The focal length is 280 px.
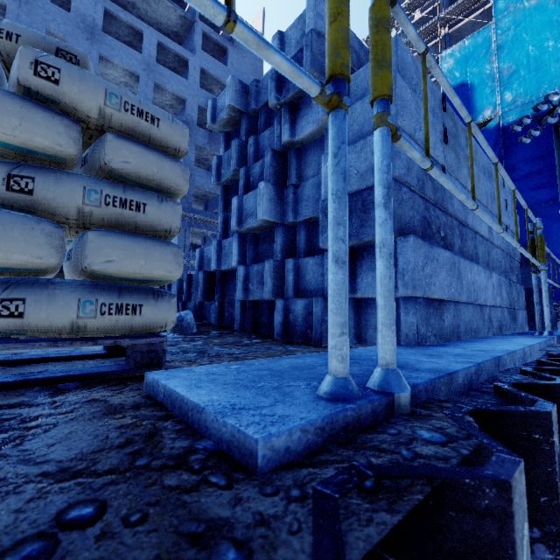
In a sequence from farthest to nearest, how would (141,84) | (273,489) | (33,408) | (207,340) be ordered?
(141,84) → (207,340) → (33,408) → (273,489)

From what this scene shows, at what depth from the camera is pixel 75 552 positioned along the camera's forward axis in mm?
291

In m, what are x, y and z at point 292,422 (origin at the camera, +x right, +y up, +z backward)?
(0.02, -0.26, -0.51)

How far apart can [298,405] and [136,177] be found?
108cm

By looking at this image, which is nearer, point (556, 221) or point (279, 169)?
point (279, 169)

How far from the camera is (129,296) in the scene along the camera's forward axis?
42.6 inches

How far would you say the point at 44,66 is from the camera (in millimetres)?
955

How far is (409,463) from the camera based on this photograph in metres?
0.48

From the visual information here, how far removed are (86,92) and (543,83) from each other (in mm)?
30217

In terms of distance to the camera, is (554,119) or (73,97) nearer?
(73,97)

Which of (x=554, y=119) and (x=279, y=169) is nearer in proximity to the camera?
(x=279, y=169)

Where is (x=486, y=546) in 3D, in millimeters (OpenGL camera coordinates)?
(311, -402, -422)

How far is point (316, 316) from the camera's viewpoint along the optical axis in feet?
7.34

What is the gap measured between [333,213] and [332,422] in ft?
1.61

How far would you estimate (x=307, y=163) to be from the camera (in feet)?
8.91

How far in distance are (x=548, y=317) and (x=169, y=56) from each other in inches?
1368

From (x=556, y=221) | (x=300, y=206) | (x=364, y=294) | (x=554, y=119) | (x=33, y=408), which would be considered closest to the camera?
(x=33, y=408)

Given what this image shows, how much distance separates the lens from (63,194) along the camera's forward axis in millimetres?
977

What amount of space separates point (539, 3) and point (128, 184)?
111ft

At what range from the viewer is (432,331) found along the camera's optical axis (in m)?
1.97

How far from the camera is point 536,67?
20.3 metres

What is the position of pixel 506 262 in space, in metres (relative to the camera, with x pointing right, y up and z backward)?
(3.06, 0.23, -3.79)

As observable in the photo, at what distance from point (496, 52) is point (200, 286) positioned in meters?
31.9
